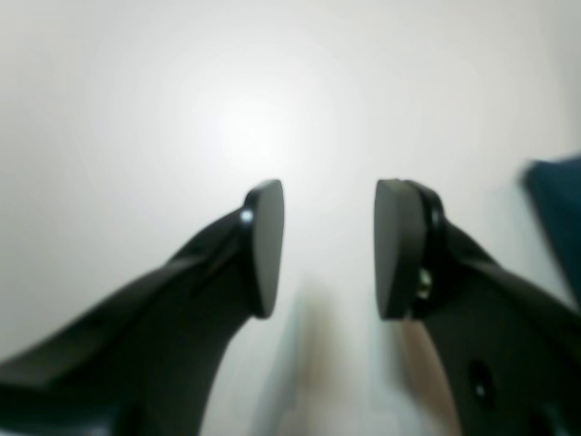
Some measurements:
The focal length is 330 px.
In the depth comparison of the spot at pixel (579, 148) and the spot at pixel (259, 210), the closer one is the spot at pixel (259, 210).
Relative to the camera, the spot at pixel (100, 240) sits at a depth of 18 cm.
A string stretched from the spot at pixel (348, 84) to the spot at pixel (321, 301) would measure 12 cm.
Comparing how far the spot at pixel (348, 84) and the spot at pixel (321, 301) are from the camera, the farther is the spot at pixel (348, 84).
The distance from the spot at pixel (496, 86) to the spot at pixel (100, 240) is 22 cm.
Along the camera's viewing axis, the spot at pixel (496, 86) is 17 cm out.
